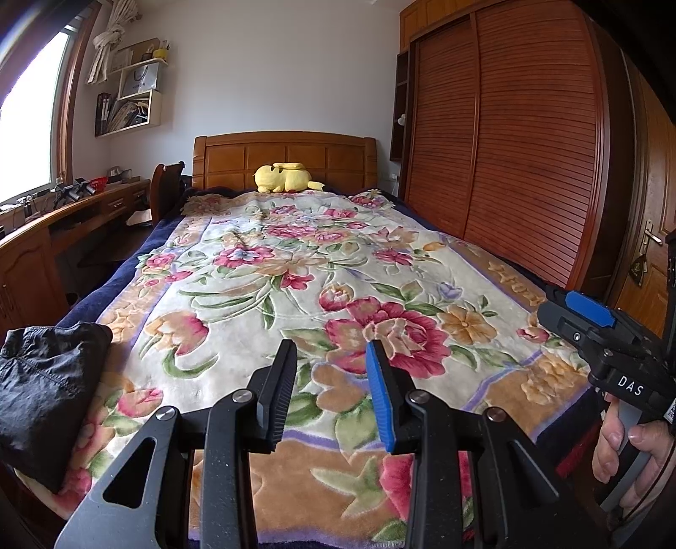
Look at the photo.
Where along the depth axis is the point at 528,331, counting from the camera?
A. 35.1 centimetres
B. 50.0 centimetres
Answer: B. 50.0 centimetres
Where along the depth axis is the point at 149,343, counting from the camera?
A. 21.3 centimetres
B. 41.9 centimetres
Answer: B. 41.9 centimetres
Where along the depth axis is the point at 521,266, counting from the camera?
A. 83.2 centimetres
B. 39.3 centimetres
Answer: A. 83.2 centimetres
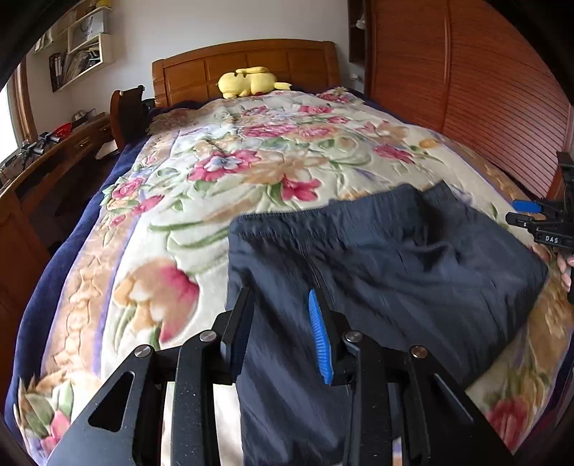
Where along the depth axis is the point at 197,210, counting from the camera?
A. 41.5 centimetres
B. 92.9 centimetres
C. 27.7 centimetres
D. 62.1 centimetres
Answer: A. 41.5 centimetres
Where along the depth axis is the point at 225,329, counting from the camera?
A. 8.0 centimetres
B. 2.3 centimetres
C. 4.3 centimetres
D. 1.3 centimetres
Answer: A. 8.0 centimetres
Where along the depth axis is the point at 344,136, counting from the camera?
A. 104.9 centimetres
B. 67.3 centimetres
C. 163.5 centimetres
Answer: B. 67.3 centimetres
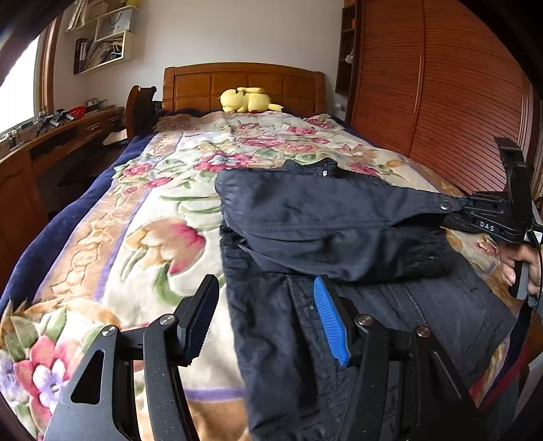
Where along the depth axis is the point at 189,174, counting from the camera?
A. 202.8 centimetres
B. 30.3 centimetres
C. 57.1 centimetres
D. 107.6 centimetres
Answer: C. 57.1 centimetres
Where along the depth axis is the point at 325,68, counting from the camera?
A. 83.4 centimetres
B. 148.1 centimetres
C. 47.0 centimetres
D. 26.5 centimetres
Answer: B. 148.1 centimetres
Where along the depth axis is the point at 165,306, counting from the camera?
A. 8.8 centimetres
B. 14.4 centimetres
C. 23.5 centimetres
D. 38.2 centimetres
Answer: C. 23.5 centimetres
